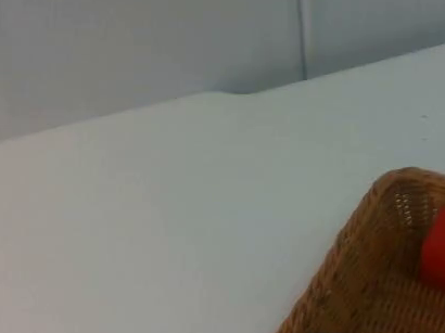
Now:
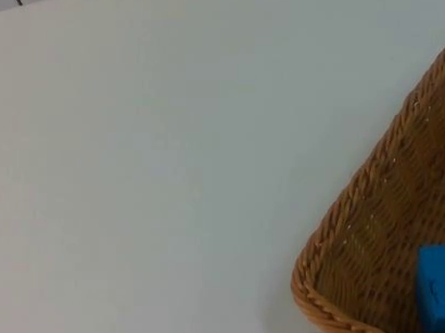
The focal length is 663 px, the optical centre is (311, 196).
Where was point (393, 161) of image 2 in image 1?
[328, 292]
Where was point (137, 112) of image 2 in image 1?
[89, 247]
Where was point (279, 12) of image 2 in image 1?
[223, 151]
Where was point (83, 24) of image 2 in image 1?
[38, 164]
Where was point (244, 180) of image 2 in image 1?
[192, 311]
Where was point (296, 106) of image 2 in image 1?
[240, 239]
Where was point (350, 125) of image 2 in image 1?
[289, 256]
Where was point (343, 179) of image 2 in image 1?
[284, 307]
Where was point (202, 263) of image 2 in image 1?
out of view
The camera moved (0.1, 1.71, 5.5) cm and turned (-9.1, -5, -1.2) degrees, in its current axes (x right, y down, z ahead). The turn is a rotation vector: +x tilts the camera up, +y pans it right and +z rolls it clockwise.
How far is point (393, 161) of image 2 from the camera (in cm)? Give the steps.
Match in image 1: (328, 292)
Lens distortion: small
Corrected for the turn = (328, 292) rotated by (9.1, 5, 1.2) degrees = (385, 187)
Parallax in y = 187 - 161 = 26 px
Pixels from centre = 187 - 196 = -9 px
Depth = (focal length · move down - pixels from centre · move ahead) / parallax = (663 · 1.71 - (-9) · 5.5) / 26 = (1133.73 - (-49.5)) / 26 = 1183.23 / 26 = 45.5 cm
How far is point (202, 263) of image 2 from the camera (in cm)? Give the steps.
Match in image 1: out of view, so can't triangulate
Estimated depth ≈ 48.0 cm
